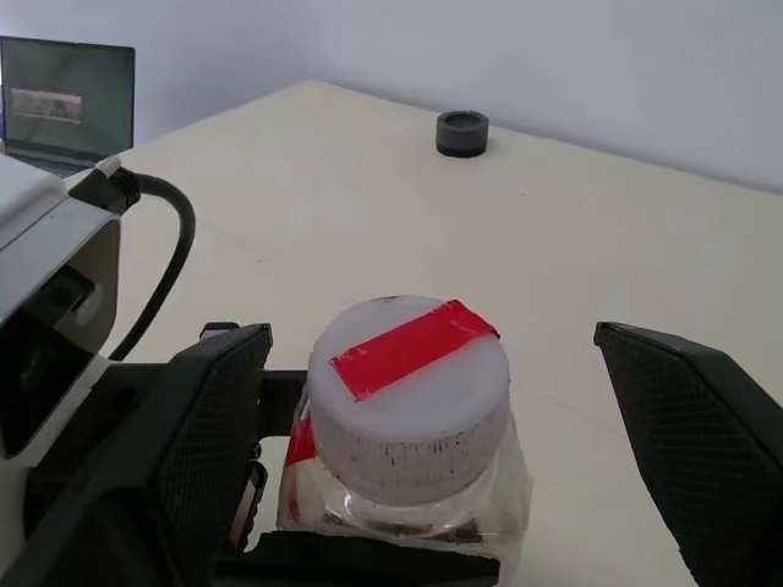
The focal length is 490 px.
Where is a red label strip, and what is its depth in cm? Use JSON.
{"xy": [379, 361], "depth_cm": 9.3}
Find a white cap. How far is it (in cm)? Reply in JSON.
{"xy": [409, 445], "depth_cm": 8.3}
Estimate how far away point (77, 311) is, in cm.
11.0
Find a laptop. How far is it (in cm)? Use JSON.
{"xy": [66, 91], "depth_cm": 87.2}
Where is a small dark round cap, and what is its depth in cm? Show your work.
Location: (463, 131)
Edges: (437, 134), (487, 134)
Span in pixels = 487 − 437 = 50 px
Physical span ≈ 5.9 cm
Depth = focal length × physical span / span in pixels = 490 × 5.9 / 50 = 57.8 cm
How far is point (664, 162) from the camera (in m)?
0.56
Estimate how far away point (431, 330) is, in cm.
9.8
